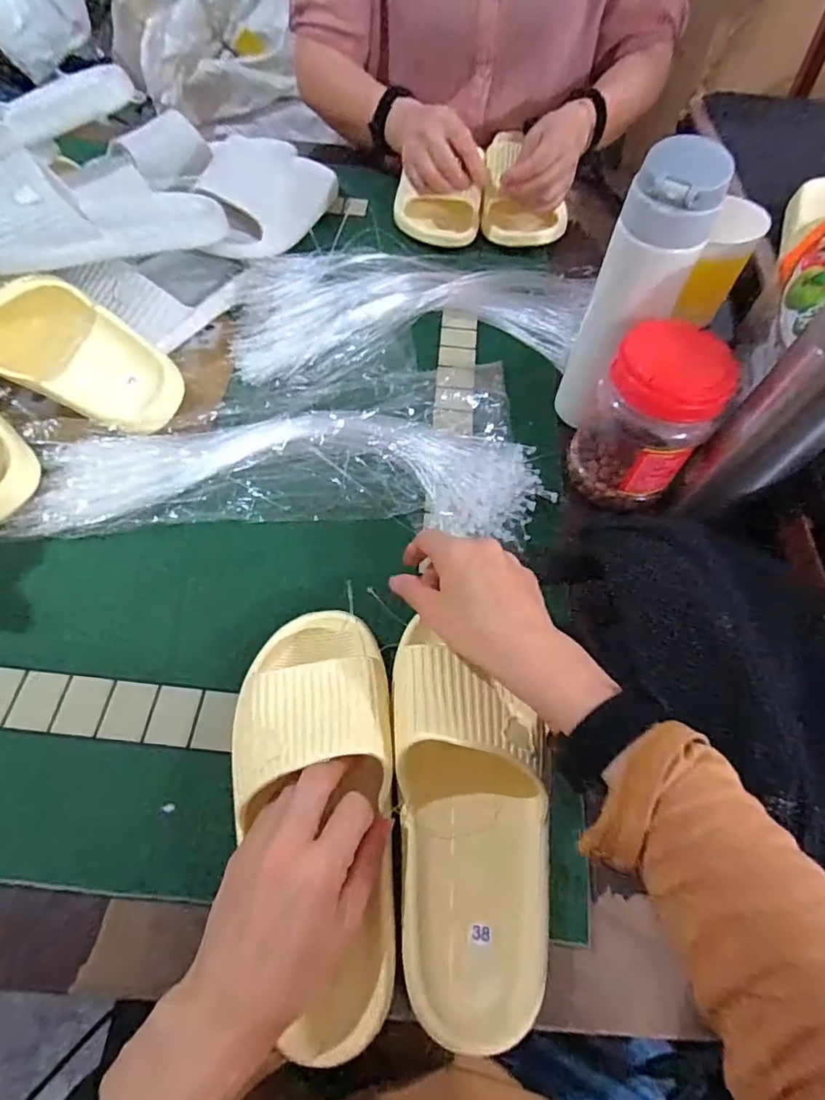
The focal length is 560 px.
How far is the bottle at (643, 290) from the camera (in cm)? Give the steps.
Edges: (705, 137), (570, 425)
Actual size ~ 25.4 cm
Size in pixels = sqrt((705 - 570)**2 + (425 - 137)**2) = 318 px
Depth = focal length * actual size / size in pixels = 560 * 25.4 / 318 = 44.7 cm
